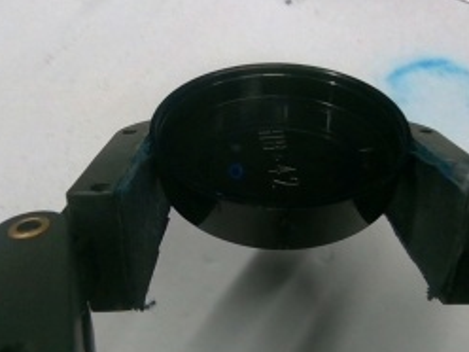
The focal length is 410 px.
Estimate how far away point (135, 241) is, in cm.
7.1
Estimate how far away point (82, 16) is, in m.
0.198
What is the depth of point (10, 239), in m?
0.062
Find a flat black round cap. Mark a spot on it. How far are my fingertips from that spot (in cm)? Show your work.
Where the fingertips would meet: pixel (271, 160), depth ≈ 10.8 cm
Flat black round cap: pixel (280, 154), depth ≈ 9.4 cm
Ahead = object depth - fingertip depth = 9.4 - 10.8 = -1.4 cm
Right of the fingertips ≈ 0.1 cm
Down from the fingertips ≈ -0.1 cm
Straight-line distance = sqrt(ahead^2 + right^2 + down^2) = sqrt((-1.4)^2 + 0.1^2 + (-0.1)^2) = 1.4 cm
